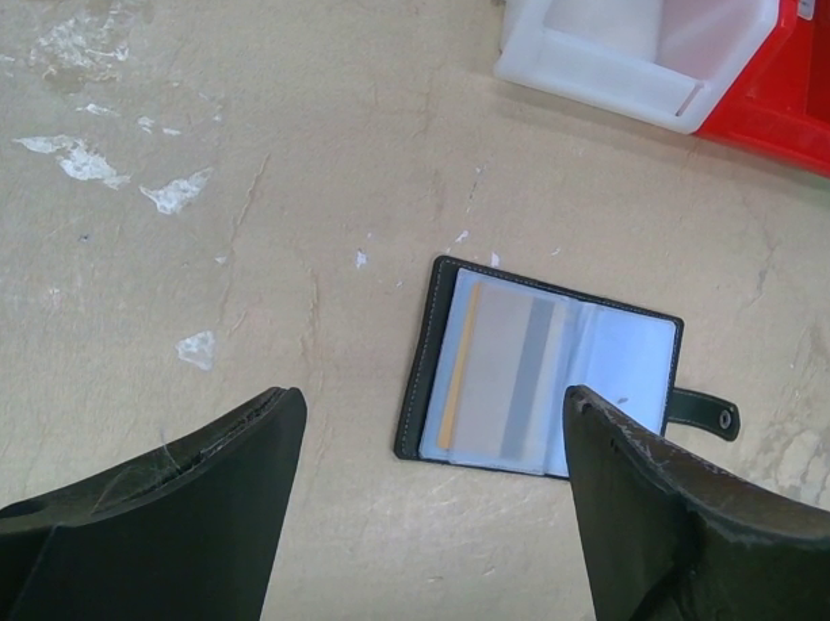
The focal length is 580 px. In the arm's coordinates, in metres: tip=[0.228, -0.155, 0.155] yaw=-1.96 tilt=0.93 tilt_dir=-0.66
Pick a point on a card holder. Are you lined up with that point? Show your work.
Card holder: at (521, 337)
Going straight down, the gripper lands at: (344, 367)
Error right in the image ≈ 0.090 m
Error up in the image ≈ 0.015 m
Image right, in the arm's axes = (cos(yaw), sin(yaw)) = (cos(-1.96), sin(-1.96)) = (-0.379, -0.925)
Image up, in the arm's axes = (-sin(yaw), cos(yaw)) = (0.925, -0.379)
Move = error right × image right + error up × image up = 0.090 × (-0.379, -0.925) + 0.015 × (0.925, -0.379) = (-0.020, -0.089) m
New position = tip + move = (0.228, -0.155) + (-0.020, -0.089) = (0.208, -0.244) m
Distance to move = √((-0.020)² + (-0.089)²) = 0.091 m
Lined up (within 0.02 m)? 0.091 ≥ 0.02, so no
